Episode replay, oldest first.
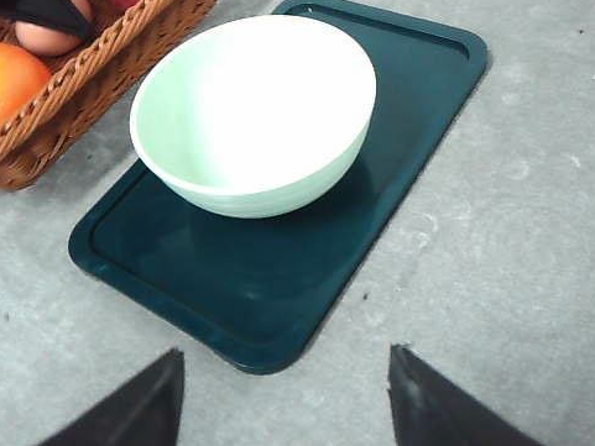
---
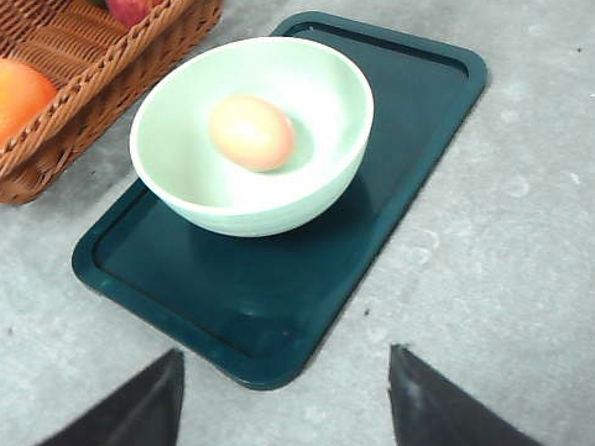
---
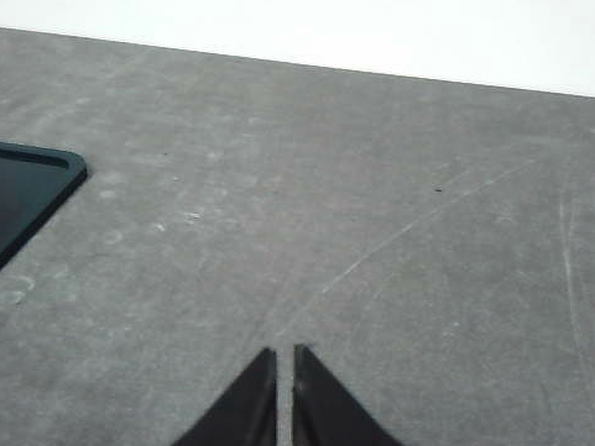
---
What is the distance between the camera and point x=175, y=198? The range from the camera to point x=175, y=198 is 0.406 meters.
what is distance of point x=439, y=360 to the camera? Measured from the camera, point x=439, y=360 is 0.293 meters away.
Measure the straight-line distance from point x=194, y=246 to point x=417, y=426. The direct distance between point x=194, y=246 and point x=417, y=426 works out to 0.177 meters.
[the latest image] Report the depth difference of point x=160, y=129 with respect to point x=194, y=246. Compared with point x=194, y=246, point x=160, y=129 is farther from the lens by 0.147 meters.
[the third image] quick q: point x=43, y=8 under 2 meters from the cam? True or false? True.
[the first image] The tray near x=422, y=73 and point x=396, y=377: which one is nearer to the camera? Between the tray near x=422, y=73 and point x=396, y=377, the one more in the foreground is point x=396, y=377.
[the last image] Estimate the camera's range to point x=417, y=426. The picture puts point x=417, y=426 at a depth of 0.256 meters.
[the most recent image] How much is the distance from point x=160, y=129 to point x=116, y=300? The segment joining point x=160, y=129 and point x=116, y=300 has a length of 0.236 meters.
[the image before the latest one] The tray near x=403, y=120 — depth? The depth at the tray near x=403, y=120 is 0.366 meters.
